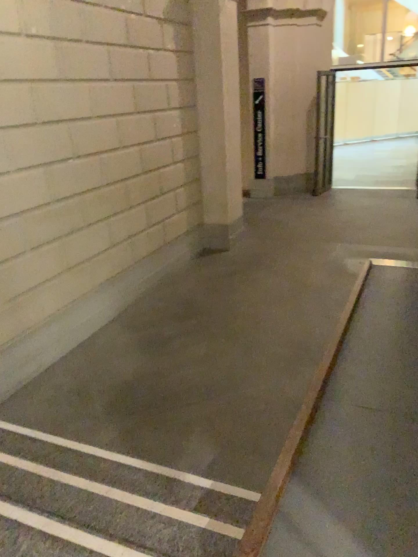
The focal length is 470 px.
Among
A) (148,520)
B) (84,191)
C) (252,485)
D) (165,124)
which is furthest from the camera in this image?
(165,124)

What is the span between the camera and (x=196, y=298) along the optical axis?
468 centimetres

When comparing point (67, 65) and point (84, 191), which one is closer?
point (67, 65)

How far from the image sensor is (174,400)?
3119 millimetres

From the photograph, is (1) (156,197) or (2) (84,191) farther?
(1) (156,197)

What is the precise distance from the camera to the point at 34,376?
135 inches

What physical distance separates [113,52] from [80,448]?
3.19m

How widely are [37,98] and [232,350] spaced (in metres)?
2.33

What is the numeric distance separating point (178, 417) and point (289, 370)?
3.04 ft

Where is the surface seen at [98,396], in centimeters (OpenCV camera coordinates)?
(-77, 82, 321)

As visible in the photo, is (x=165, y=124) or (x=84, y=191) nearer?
(x=84, y=191)

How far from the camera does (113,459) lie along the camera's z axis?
2.47 metres

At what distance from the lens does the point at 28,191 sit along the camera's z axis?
10.6 feet

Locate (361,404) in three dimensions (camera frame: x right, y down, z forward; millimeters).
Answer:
(810, 683, 2490)

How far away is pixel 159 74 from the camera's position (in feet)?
15.6

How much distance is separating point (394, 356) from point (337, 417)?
851 mm

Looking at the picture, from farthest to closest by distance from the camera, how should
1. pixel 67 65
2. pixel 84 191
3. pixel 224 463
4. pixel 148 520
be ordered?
pixel 84 191 → pixel 67 65 → pixel 224 463 → pixel 148 520

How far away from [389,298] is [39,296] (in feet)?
9.53

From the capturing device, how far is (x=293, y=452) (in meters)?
2.08

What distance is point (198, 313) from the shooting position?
435 cm

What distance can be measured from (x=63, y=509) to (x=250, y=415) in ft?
4.27

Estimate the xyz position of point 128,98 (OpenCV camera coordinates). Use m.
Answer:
(-0.74, -1.64, 4.26)

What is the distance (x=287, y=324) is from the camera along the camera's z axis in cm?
405
